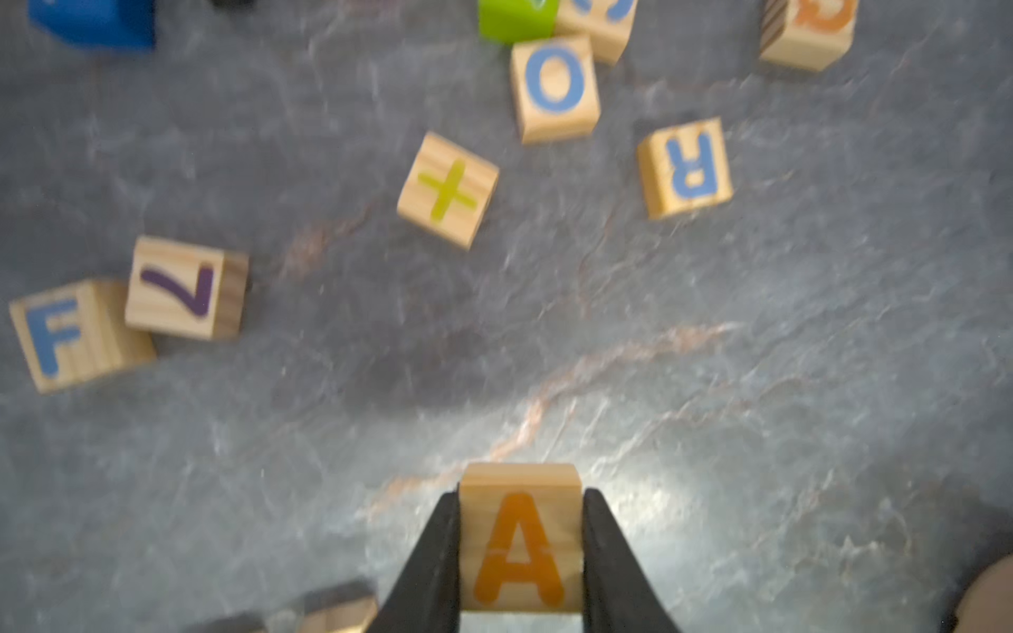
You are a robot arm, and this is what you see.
width across the plus-sign block near [448, 190]	31mm
